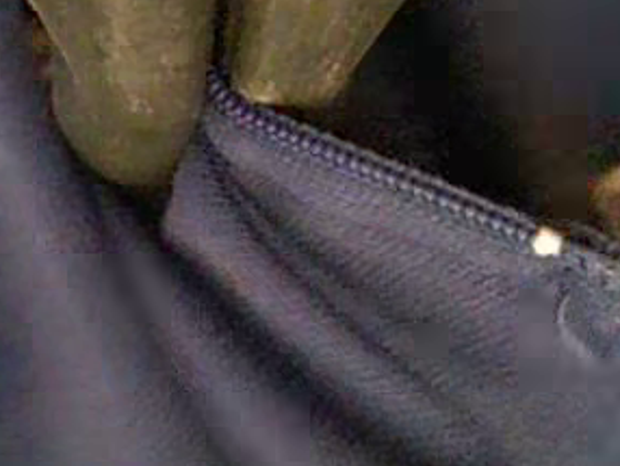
viewer distance to the surface at (354,14) (millimetres) = 62
estimated 3D distance, the surface at (527,417) to the surface at (458,191) (millimetres) = 21
the surface at (198,144) observed depth (millimetres) = 78
